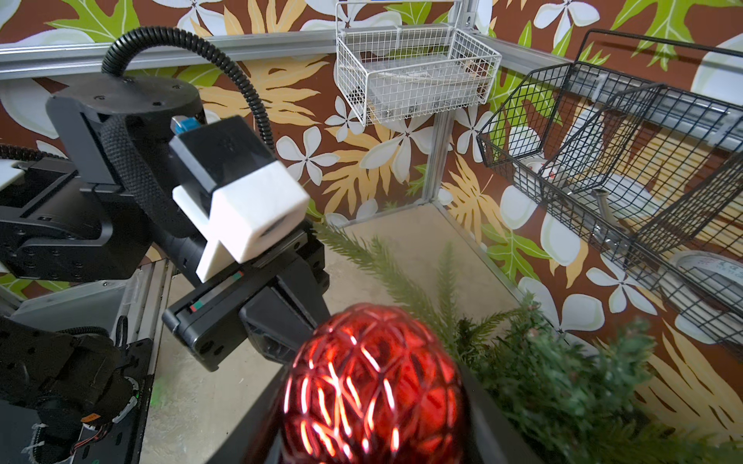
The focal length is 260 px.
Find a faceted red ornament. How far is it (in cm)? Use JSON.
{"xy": [372, 398], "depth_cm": 6.1}
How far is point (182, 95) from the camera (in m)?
0.154
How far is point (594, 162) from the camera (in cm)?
39.4
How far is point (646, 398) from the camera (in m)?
0.414
